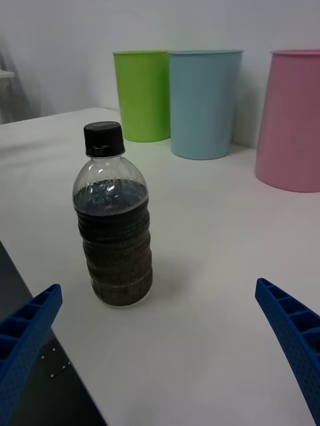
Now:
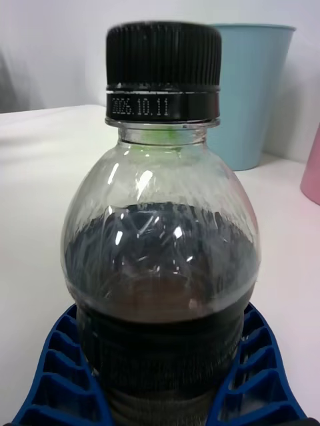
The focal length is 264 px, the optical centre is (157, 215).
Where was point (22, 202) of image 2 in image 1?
[50, 188]
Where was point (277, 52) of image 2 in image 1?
[229, 70]
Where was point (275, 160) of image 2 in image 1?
[243, 149]
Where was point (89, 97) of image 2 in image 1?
[93, 100]
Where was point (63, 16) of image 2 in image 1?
[68, 31]
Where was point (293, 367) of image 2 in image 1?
[210, 267]
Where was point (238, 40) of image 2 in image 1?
[198, 63]
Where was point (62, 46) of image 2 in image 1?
[67, 57]
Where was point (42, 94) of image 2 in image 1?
[51, 98]
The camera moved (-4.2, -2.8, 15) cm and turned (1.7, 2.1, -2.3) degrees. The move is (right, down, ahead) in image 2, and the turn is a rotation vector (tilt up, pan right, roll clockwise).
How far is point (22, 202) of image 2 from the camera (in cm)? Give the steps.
In image 1: (50, 188)
Lens distortion: small
Without the rotation = (50, 188) rotated by (-1.7, -2.1, 2.3) degrees = (40, 191)
Shift in x = 40 - 22 = 18 px
Pixels from centre = 40 - 157 = -117 px
Depth = (focal length * move right - pixels from centre * move ahead) / shift = (264 * (-4.2) - (-117) * 15) / 18 = (-1108.8 - (-1755)) / 18 = 646.2 / 18 = 35.9 cm
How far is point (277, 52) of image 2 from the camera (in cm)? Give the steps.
In image 1: (229, 70)
Lens distortion: small
Without the rotation = (229, 70) rotated by (-1.7, -2.1, 2.3) degrees = (223, 84)
Shift in x = 223 - 277 = -54 px
Pixels from centre = 223 - 157 = 66 px
Depth = (focal length * move right - pixels from centre * move ahead) / shift = (264 * (-4.2) - 66 * 15) / (-54) = (-1108.8 - 990) / (-54) = -2098.8 / (-54) = 38.9 cm
